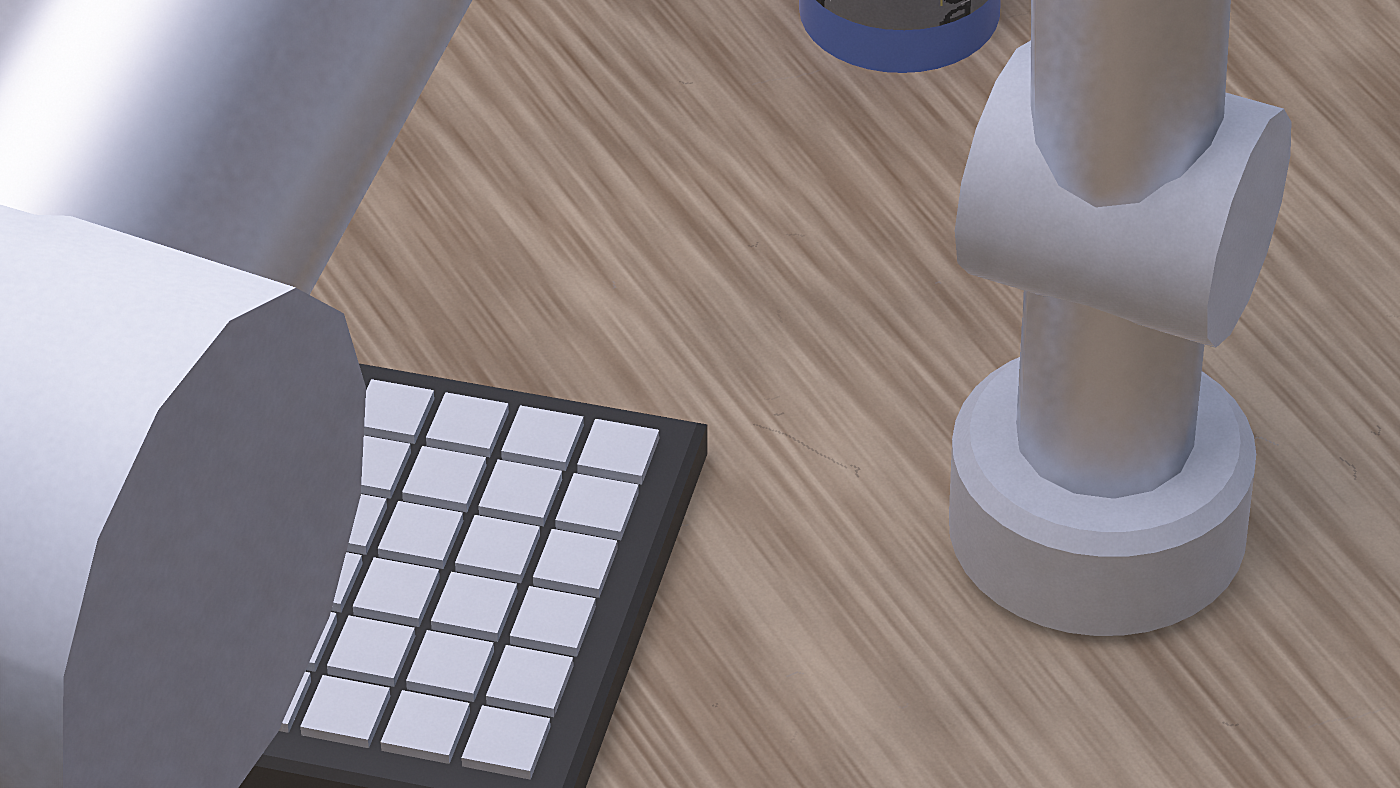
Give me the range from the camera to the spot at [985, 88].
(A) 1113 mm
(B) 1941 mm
(A) 1113 mm
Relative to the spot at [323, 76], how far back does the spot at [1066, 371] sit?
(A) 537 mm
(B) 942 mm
(A) 537 mm
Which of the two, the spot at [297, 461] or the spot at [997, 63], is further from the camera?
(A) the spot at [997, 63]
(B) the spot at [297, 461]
(A) the spot at [997, 63]
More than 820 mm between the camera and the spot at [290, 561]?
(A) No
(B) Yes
(A) No
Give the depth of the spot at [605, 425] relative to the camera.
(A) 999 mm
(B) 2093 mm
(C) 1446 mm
(A) 999 mm
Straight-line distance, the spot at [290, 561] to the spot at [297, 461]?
11 mm.
